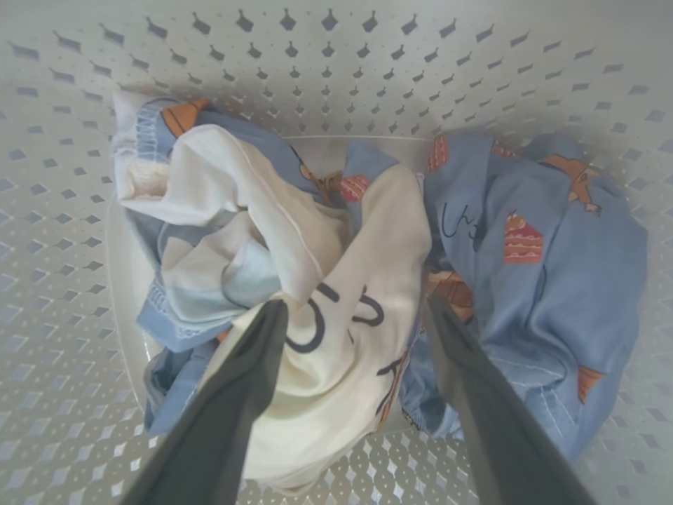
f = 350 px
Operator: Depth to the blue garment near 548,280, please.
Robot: Along the camera's viewing axis, the blue garment near 548,280 is 0.121 m out.
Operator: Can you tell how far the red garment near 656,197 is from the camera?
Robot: I'd need a view that shows the red garment, and this one doesn't.
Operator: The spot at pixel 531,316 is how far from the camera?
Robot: The scene depth at the spot at pixel 531,316 is 0.122 m.
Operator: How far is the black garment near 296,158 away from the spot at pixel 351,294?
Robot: I don't see the black garment anywhere in the frame.
